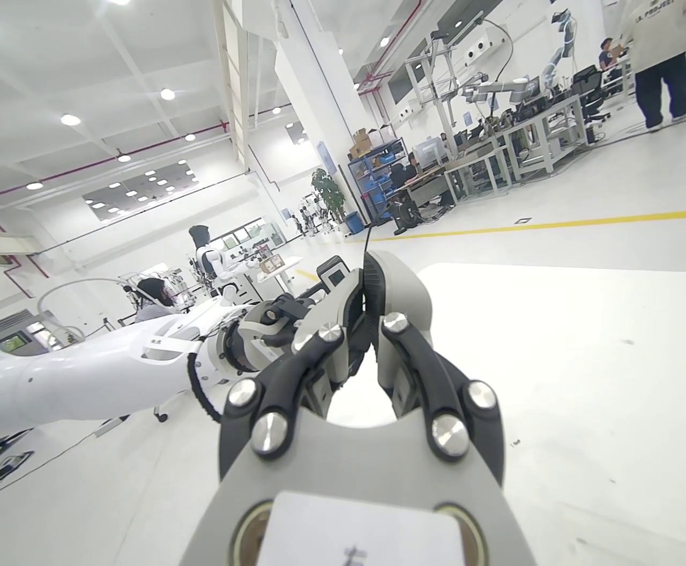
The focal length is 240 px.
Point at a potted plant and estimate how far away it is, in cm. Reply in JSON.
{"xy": [327, 193], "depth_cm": 539.6}
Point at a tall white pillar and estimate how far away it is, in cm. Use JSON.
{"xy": [311, 106], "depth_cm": 413.7}
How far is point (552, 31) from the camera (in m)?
3.649
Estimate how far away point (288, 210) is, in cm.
636.0
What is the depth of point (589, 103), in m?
3.610
